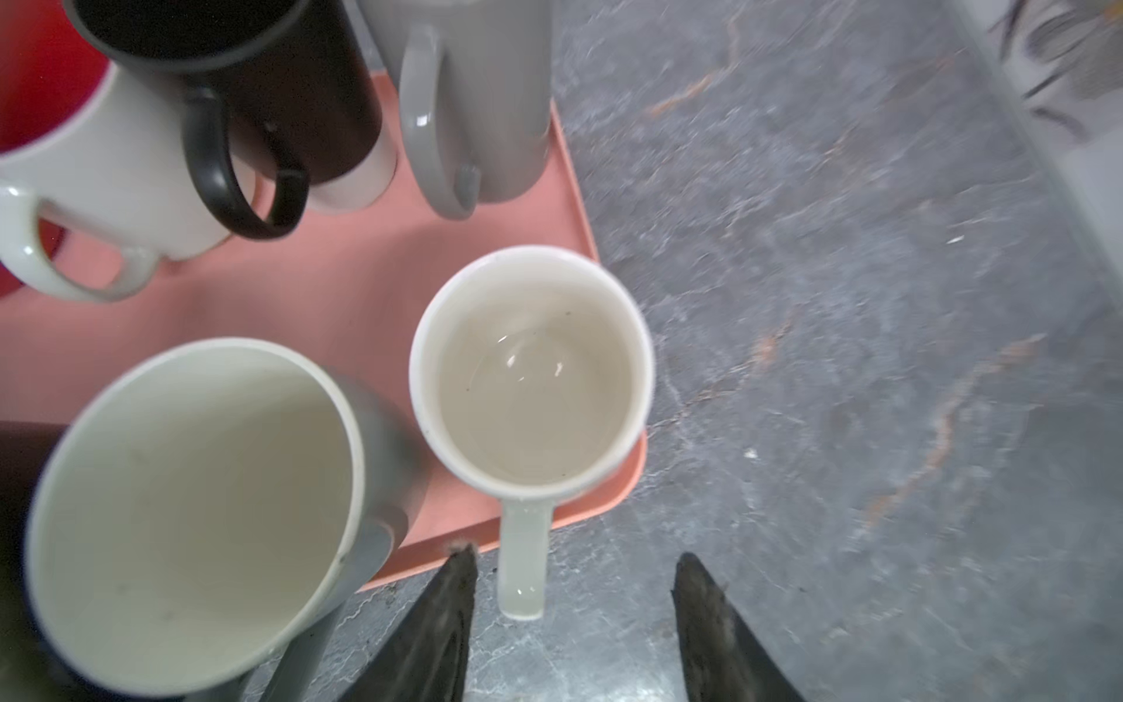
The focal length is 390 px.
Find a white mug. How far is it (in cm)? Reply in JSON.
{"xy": [532, 370], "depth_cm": 21.8}
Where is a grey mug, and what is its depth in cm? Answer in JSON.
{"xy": [188, 516], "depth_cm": 11.9}
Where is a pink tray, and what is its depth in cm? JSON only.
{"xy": [340, 286], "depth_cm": 22.1}
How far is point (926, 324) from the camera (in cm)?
24.5
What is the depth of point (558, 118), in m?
0.261
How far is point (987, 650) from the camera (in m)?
0.204
